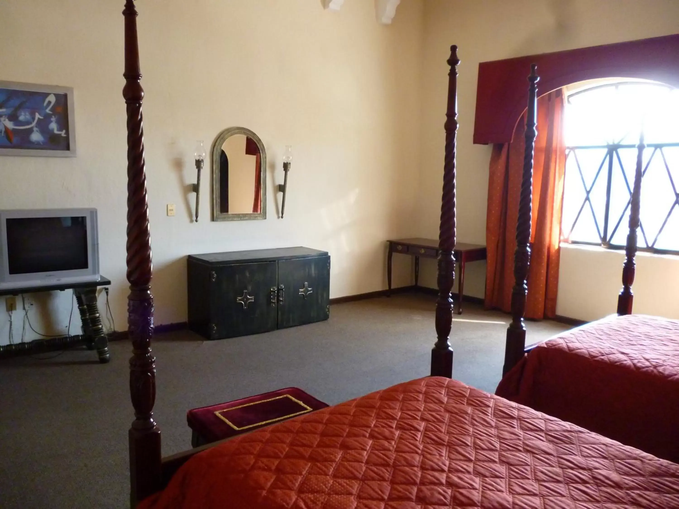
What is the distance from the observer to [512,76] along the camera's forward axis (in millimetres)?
4898

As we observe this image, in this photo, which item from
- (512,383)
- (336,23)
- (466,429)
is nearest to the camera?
(466,429)

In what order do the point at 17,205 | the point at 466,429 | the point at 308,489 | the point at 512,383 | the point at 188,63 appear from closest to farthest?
the point at 308,489 → the point at 466,429 → the point at 512,383 → the point at 17,205 → the point at 188,63

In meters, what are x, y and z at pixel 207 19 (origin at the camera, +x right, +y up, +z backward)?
(-1.08, 1.92, -4.29)

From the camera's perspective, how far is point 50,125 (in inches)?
144

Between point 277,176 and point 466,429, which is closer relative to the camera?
point 466,429

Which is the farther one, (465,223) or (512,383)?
(465,223)

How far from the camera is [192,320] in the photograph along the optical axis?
4.38 m

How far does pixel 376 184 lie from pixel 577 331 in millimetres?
3313

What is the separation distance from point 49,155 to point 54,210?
0.47 m

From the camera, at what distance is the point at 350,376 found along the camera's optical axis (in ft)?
11.4

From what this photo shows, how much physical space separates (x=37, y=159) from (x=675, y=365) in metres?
3.96

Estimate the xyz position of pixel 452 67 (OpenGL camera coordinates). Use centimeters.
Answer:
(51, 84, -234)

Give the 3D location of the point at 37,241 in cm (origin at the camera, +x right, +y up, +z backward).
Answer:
(-199, 9, -345)

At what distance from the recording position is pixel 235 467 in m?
1.32

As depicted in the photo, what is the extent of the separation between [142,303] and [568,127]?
14.6 feet

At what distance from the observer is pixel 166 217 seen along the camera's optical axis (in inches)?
168

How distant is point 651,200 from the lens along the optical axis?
14.6ft

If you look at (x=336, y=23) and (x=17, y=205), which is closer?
(x=17, y=205)

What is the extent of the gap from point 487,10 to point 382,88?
1269 mm

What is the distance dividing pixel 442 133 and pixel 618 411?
4.06m

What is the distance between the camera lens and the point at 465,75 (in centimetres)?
547

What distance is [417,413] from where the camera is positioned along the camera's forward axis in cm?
164
